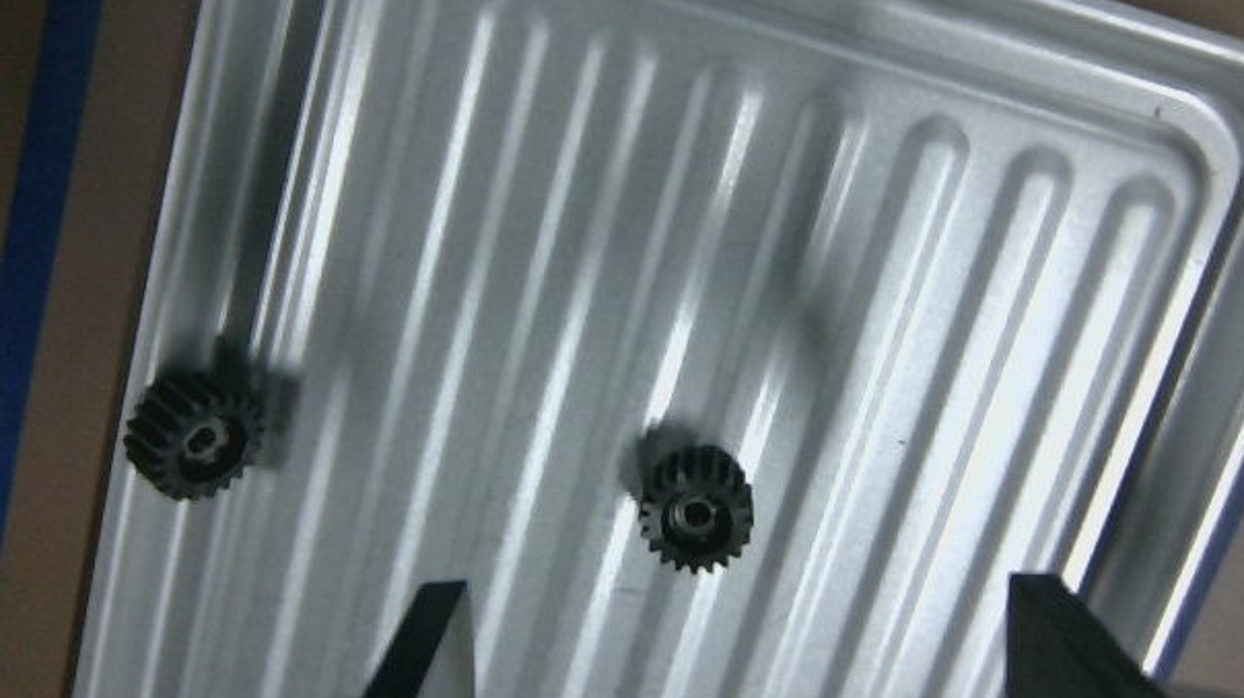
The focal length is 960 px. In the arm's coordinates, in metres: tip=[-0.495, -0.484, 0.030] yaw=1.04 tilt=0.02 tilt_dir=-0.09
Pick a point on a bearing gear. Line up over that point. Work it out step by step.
Bearing gear: at (697, 517)
Where the gripper would land: (725, 556)
Error right in the picture ≈ -0.006 m
Error up in the picture ≈ 0.006 m
Picture right, in the arm's axes = (cos(yaw), sin(yaw)) = (cos(1.04), sin(1.04)) = (0.506, 0.862)
Picture up, in the arm's axes = (-sin(yaw), cos(yaw)) = (-0.862, 0.506)
Move = error right × picture right + error up × picture up = -0.006 × (0.506, 0.862) + 0.006 × (-0.862, 0.506) = (-0.008, -0.002) m
New position = tip + move = (-0.495, -0.484) + (-0.008, -0.002) = (-0.503, -0.486) m
Length of the move = √((-0.008)² + (-0.002)²) = 0.008 m
Already lined up (within 0.02 m)? 0.008 < 0.02, so yes
